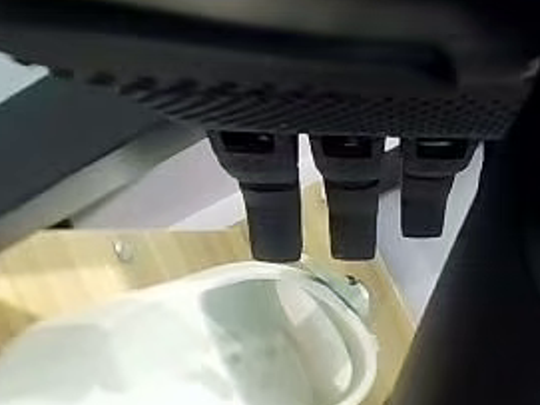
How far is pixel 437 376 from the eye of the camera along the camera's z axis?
7.1cm

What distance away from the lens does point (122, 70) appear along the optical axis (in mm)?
67

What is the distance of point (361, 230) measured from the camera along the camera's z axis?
172 millimetres

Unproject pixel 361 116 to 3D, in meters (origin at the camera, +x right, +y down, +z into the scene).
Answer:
(0.011, -0.011, 0.075)

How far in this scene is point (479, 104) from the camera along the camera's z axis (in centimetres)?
6.7

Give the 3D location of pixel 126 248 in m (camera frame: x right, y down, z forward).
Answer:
(-0.068, 0.024, 0.326)

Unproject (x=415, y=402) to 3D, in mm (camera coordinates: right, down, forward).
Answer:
(19, 26, 75)

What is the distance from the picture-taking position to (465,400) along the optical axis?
0.066m

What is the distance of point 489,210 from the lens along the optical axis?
6.5 cm

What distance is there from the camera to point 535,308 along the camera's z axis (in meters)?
0.057

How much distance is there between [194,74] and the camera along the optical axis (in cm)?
6.7

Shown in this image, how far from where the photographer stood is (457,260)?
71mm

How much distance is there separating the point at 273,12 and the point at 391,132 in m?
0.032

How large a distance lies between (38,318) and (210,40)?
22.6 centimetres
